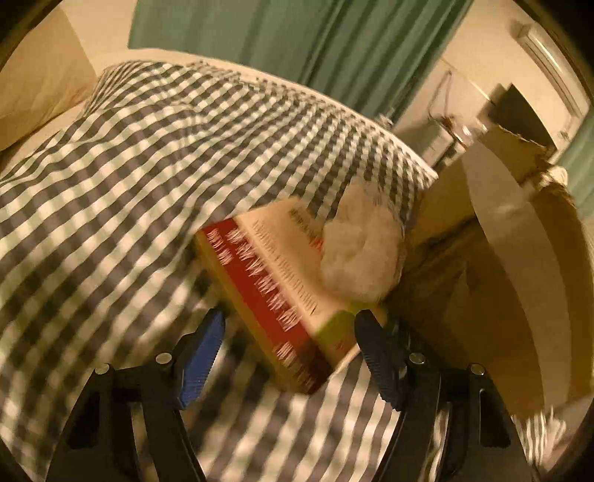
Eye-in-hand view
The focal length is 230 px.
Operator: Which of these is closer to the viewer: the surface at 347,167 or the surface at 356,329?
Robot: the surface at 356,329
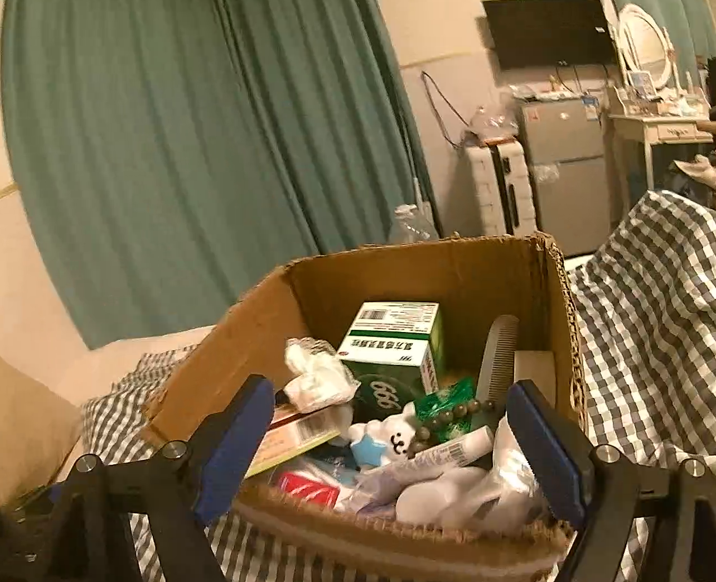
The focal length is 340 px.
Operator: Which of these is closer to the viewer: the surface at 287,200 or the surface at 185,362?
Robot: the surface at 185,362
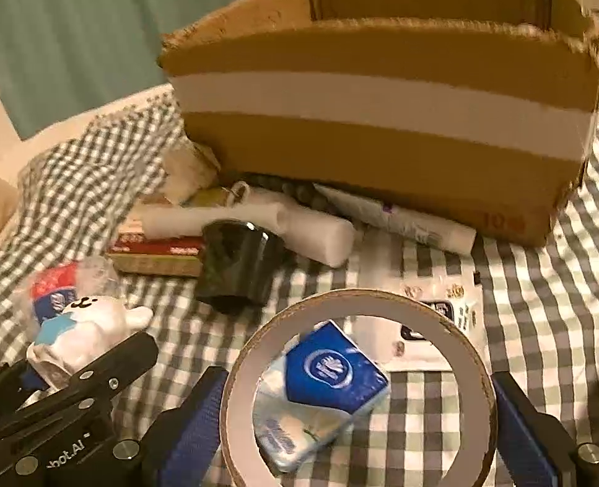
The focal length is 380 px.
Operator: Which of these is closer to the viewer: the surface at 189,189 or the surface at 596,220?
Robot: the surface at 596,220
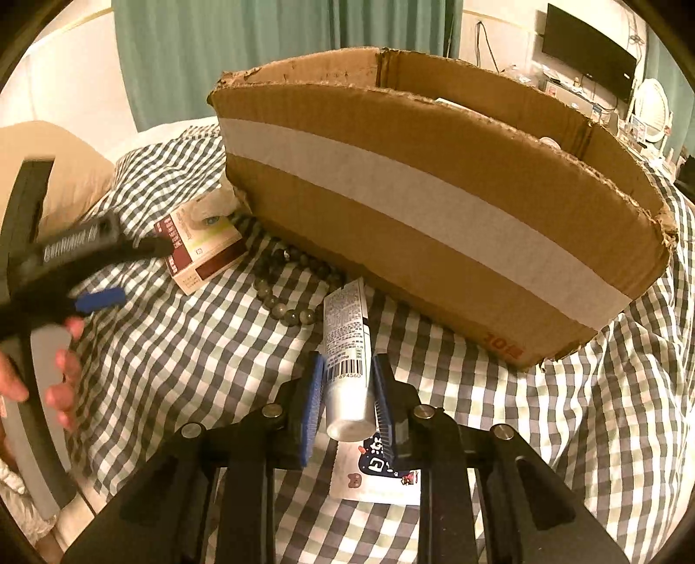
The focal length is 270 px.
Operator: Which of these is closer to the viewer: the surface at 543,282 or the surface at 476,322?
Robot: the surface at 543,282
